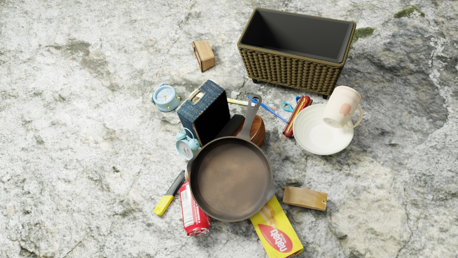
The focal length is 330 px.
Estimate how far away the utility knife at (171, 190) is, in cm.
100.3
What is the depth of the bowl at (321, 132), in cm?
100.2
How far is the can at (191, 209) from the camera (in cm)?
93.6
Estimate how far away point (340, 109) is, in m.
0.911
